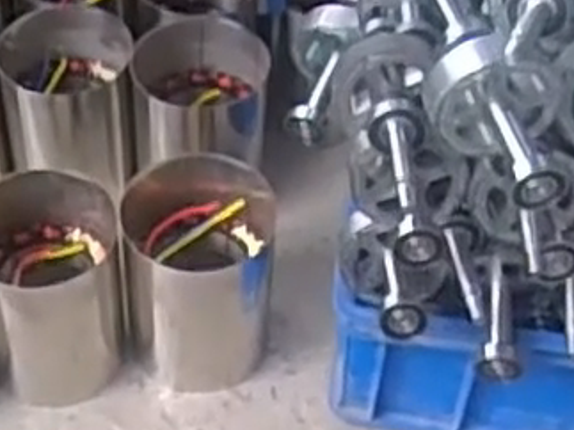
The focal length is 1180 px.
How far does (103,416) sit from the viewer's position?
952mm

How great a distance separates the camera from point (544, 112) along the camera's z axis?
0.724 meters

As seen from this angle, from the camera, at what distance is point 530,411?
92.6cm

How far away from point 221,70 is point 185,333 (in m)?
0.265

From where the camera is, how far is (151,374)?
0.978m

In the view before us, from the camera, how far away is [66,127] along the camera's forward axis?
3.408 feet

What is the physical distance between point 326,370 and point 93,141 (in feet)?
0.947

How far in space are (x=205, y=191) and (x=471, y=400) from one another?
26.1 cm

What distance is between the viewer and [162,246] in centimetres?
95.6

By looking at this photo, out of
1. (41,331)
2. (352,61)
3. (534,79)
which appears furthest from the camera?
(41,331)

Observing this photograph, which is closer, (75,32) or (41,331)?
(41,331)

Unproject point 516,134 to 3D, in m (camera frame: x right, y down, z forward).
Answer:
(0.131, -0.047, 0.694)

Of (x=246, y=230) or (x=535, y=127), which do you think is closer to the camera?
(x=535, y=127)

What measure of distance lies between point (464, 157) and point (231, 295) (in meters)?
0.227

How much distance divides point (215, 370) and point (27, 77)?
330 millimetres

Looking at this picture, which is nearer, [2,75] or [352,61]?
[352,61]

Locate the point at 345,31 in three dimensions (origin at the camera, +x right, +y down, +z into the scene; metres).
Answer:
(0.044, -0.139, 0.898)

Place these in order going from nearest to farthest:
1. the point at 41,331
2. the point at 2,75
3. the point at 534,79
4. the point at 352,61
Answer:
the point at 534,79 < the point at 352,61 < the point at 41,331 < the point at 2,75

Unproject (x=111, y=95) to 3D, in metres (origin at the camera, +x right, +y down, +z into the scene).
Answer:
(-0.155, -0.106, 1.029)

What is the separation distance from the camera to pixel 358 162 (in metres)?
0.795

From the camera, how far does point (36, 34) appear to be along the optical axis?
104.7cm

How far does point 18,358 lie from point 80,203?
13.3 cm

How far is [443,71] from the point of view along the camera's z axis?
2.311ft
